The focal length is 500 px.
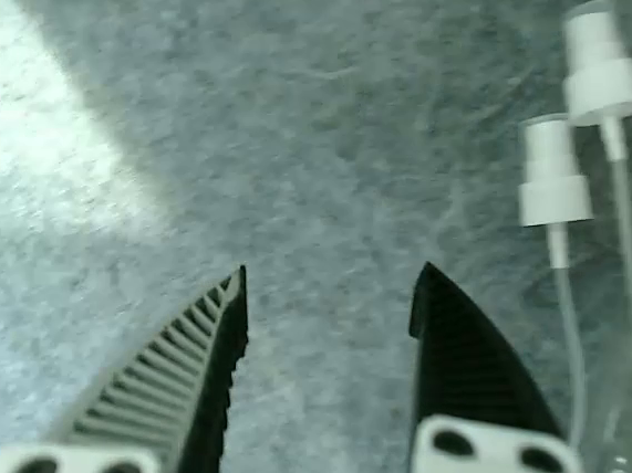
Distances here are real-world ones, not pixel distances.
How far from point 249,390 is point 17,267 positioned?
4.55 inches

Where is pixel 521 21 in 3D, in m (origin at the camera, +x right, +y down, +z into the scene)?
(0.079, -0.083, 0.194)

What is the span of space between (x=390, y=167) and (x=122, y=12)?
4.96 inches

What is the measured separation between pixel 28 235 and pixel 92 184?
0.124 feet

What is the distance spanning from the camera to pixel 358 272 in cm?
20.6

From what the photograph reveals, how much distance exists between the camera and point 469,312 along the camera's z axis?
0.11 m

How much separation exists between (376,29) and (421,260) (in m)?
0.09

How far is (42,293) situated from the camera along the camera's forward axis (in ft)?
0.71

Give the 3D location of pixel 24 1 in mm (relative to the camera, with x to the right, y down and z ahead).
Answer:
(-121, -98, 203)

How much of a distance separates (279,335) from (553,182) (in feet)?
0.40

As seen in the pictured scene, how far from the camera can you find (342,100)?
200 millimetres

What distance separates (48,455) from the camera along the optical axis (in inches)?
2.85

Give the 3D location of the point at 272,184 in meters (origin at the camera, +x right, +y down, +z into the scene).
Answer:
(-0.018, -0.022, 0.204)

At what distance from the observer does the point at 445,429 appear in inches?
3.10

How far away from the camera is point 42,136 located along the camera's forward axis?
0.21m

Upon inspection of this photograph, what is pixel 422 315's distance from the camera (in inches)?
4.51

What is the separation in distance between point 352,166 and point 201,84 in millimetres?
70

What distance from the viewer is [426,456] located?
0.07m
